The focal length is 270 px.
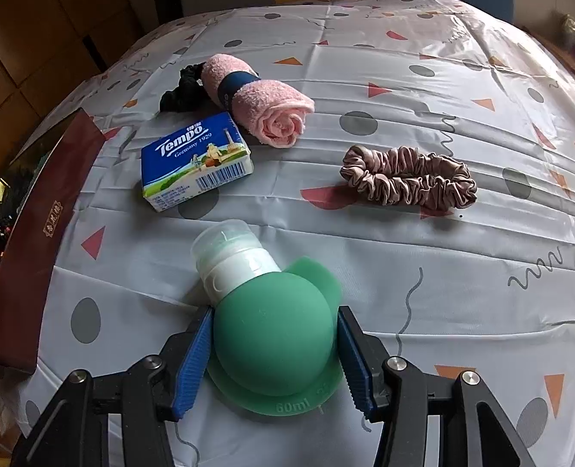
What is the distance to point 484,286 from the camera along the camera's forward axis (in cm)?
11.8

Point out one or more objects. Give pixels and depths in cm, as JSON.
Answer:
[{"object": "Tempo tissue pack", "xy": [195, 161], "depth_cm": 15.5}, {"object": "rolled pink towel", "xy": [262, 108], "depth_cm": 16.1}, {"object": "green squeeze bottle", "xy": [275, 338], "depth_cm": 9.4}, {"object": "pink scrunchie", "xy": [408, 181], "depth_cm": 14.1}, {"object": "black scrunchie", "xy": [182, 90], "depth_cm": 21.7}]

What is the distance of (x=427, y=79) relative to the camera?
0.220m

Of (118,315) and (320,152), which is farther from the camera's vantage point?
(320,152)

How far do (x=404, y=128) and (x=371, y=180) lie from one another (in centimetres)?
8.2

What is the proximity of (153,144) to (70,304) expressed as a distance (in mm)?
136

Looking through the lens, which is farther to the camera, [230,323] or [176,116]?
[176,116]

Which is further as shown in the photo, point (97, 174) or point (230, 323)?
point (97, 174)

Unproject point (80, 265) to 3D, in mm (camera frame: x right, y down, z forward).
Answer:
(-160, 24, 157)

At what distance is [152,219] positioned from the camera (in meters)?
0.168

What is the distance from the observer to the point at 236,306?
101 millimetres

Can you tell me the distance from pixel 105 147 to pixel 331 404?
0.321m

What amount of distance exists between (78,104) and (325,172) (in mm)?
576

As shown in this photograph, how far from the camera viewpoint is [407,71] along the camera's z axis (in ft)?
0.759

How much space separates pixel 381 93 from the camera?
0.211m

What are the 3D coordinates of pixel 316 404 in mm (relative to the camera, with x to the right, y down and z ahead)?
(14, 73, 97)

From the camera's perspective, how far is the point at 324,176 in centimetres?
16.9

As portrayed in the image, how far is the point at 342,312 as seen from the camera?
4.26 inches
